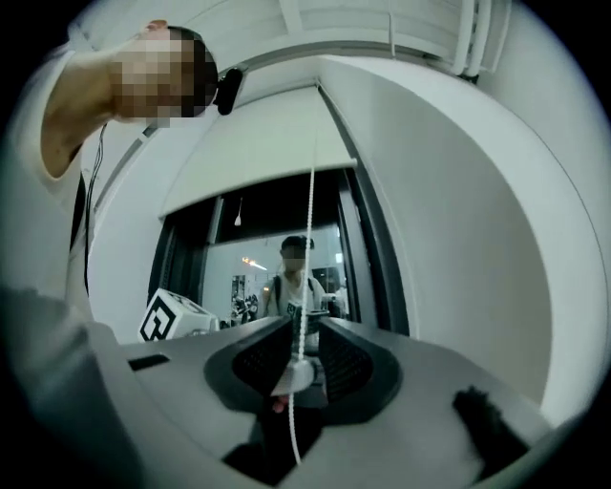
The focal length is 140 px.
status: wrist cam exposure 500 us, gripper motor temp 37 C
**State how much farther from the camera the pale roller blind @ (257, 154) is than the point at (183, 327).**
Roughly 33.4 centimetres.

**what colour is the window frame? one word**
Black

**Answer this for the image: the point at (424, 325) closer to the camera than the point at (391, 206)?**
yes

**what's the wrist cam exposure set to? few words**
500 us

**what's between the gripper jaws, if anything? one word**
Cord

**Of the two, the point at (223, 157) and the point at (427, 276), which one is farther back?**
That would be the point at (223, 157).

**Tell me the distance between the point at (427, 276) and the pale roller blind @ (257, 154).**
Around 55.5 centimetres, point to point.

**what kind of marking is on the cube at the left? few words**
bold black blocky marks

